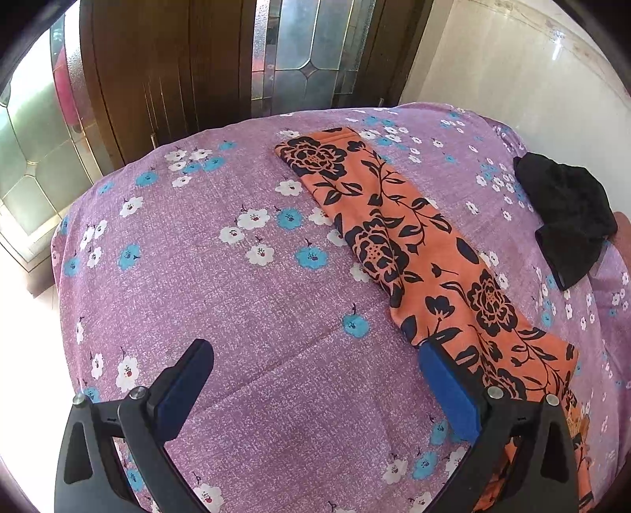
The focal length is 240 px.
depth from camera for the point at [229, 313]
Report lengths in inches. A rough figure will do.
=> About 6 inches.
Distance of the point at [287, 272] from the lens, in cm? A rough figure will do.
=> The depth is 17 centimeters.
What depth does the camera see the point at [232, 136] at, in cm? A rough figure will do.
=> Looks like 26 centimeters.
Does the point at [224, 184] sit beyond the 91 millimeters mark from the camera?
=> yes
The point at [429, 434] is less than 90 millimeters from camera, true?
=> no
